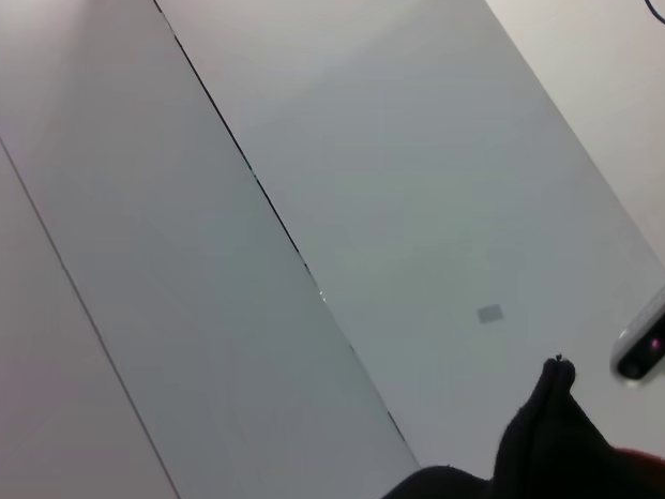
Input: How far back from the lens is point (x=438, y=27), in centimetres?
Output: roughly 82.5 cm
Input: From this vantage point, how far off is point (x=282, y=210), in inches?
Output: roughly 36.1 in
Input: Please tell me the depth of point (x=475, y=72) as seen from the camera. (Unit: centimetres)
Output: roughly 80.9 cm
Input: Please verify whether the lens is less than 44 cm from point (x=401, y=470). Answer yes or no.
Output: no
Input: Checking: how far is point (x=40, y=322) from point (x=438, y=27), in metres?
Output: roughly 0.575 m
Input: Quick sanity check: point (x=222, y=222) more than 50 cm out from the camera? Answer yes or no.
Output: yes
